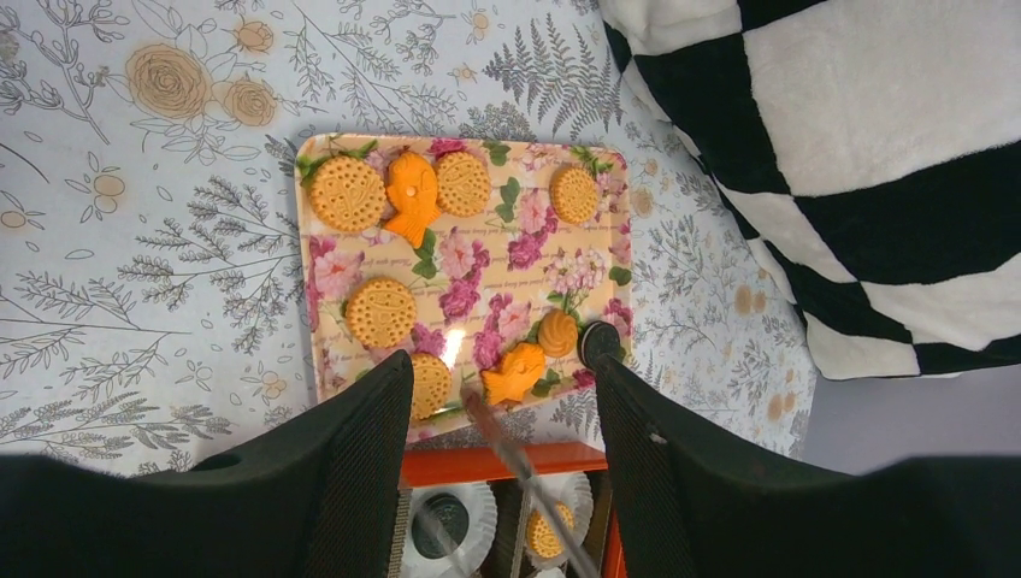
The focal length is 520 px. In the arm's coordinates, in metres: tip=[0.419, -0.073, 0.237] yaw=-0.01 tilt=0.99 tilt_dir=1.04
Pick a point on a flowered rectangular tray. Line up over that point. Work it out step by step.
Flowered rectangular tray: pixel (590, 271)
Going straight down, the gripper lands at: (293, 306)
Gap right in the picture: about 0.260 m
Gap up in the picture: about 0.020 m
Picture right, in the arm's axes = (cos(yaw), sin(yaw)) = (cos(-0.01), sin(-0.01)) = (1.000, -0.010)
Picture up, in the arm's axes = (-sin(yaw), cos(yaw)) = (0.010, 1.000)
Move = gap right * picture right + gap up * picture up = 0.260 * (1.000, -0.010) + 0.020 * (0.010, 1.000) = (0.260, 0.017) m
Goal = tip + move = (0.419, -0.073) + (0.260, 0.017) = (0.679, -0.056) m
Distance to move = sqrt(0.260^2 + 0.017^2) = 0.261 m
Lined up already (within 0.02 m)? 0.261 >= 0.02, so no
